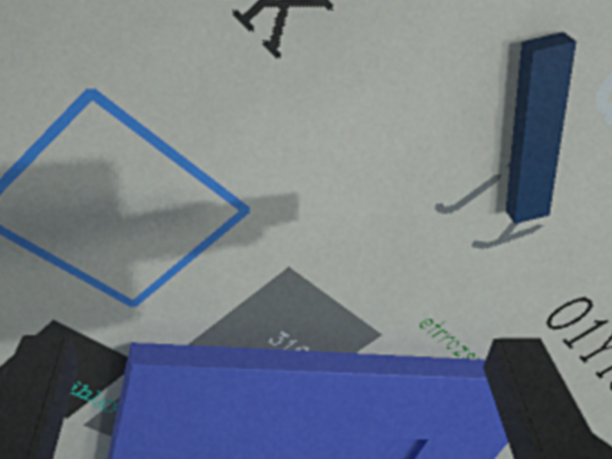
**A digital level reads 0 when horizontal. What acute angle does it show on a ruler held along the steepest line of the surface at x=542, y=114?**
About 0 deg

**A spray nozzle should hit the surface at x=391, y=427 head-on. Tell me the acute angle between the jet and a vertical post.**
About 0 deg

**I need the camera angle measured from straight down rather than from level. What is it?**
About 42 deg

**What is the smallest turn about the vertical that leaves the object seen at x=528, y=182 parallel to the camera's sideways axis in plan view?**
About 83 deg

